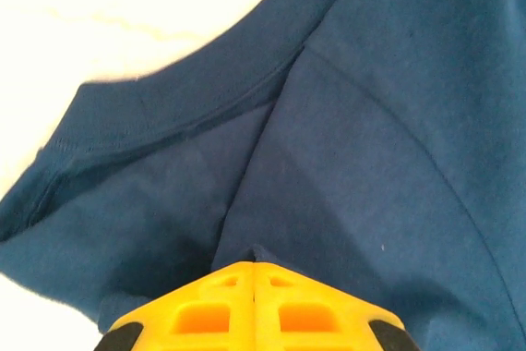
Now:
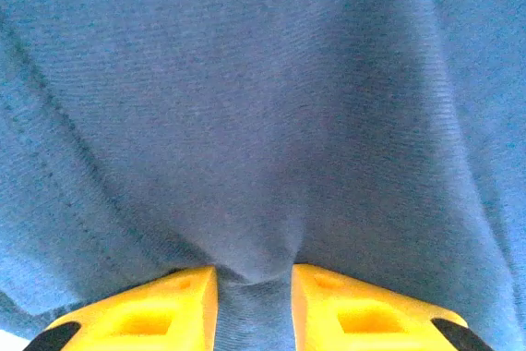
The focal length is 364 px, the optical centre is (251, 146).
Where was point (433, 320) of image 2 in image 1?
on the gripper
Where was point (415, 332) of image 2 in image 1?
on the gripper
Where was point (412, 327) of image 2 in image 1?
on the gripper
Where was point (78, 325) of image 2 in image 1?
on the gripper
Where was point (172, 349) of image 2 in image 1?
on the gripper
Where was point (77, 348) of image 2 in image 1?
on the gripper
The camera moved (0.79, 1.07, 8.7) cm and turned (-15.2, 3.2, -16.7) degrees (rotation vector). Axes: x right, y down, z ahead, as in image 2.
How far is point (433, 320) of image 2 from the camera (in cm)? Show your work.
Same point in image 1: it moves with the camera, so can't triangulate
Estimated depth ≈ 6.3 cm
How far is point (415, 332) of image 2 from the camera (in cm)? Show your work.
Same point in image 1: it moves with the camera, so can't triangulate
Estimated depth ≈ 6.0 cm
